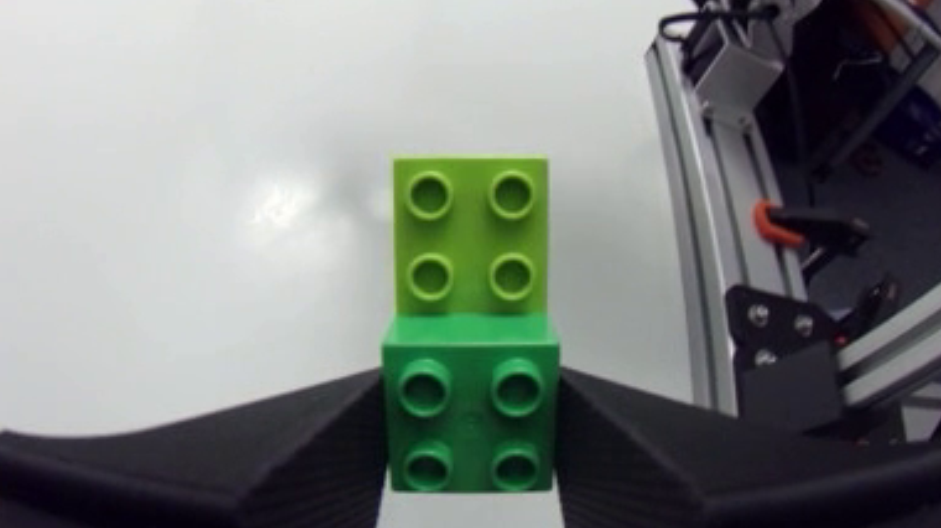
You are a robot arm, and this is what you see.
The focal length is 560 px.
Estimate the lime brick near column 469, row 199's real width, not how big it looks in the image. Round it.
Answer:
3 cm
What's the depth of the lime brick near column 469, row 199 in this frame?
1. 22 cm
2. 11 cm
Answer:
2. 11 cm
